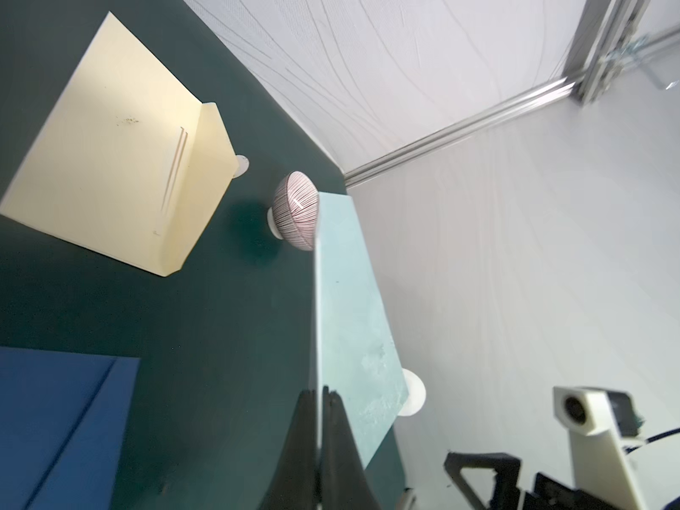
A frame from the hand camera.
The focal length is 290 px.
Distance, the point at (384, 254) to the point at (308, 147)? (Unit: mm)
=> Approximately 327 mm.
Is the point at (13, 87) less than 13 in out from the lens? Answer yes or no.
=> Yes
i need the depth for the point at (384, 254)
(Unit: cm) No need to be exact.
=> I'd say 78 cm.
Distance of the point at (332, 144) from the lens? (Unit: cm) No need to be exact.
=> Looks like 71 cm.
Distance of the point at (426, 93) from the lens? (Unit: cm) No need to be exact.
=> It's roughly 62 cm from the lens.
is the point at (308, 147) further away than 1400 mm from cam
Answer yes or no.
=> No
